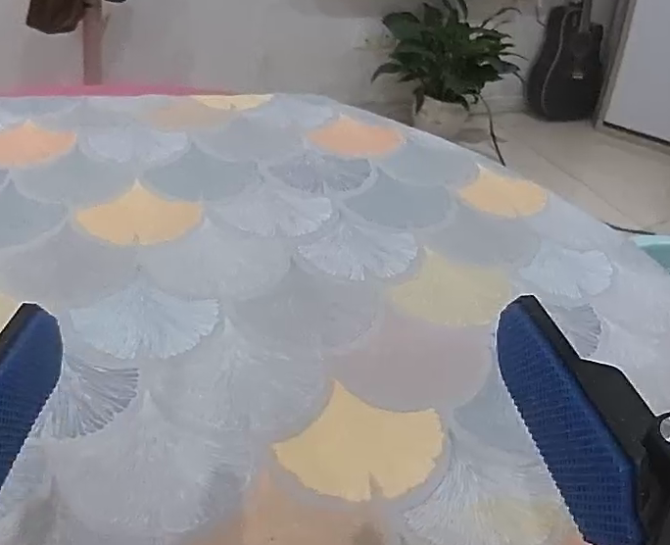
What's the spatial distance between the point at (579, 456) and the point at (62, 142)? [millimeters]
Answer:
307 mm
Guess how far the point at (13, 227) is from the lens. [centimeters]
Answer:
24.7 cm
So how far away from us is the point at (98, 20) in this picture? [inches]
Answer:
51.1 in
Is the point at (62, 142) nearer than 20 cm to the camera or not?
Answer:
no
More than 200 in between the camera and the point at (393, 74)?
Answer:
no
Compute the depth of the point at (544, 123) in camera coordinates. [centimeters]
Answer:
243.8 cm
